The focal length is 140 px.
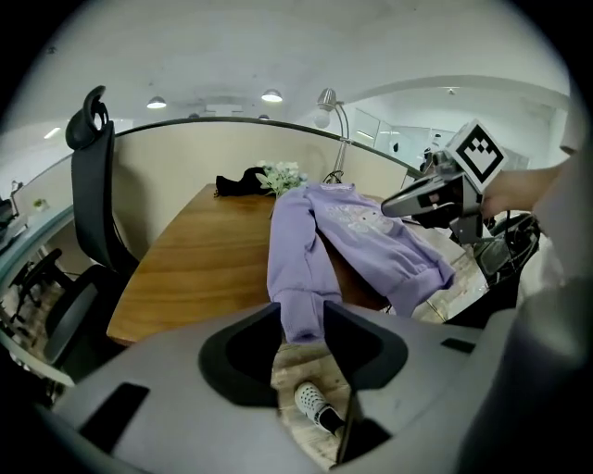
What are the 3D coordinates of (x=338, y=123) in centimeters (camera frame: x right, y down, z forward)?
(90.7, -261.7, 268.1)

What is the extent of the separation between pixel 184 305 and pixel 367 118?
447.8 cm

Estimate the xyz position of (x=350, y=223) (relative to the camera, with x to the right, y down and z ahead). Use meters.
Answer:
(0.139, -0.033, 0.366)

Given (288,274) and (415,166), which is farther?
(415,166)

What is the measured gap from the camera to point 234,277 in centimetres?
17.3

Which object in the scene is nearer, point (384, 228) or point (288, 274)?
point (288, 274)

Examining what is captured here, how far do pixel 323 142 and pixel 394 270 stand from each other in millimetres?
616

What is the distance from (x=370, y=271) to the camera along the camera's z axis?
0.643 ft

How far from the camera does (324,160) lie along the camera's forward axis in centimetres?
61.9

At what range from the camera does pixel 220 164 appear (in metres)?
0.491

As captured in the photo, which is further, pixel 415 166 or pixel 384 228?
pixel 415 166

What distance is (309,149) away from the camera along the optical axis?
1.874 feet

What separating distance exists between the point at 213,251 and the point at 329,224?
0.783 feet

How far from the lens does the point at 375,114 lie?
8.750 ft

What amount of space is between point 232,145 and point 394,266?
652 mm

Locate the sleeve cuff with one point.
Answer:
[301,318]

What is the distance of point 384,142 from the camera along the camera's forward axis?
3.121 meters

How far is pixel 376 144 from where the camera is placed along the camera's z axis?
3.160 meters
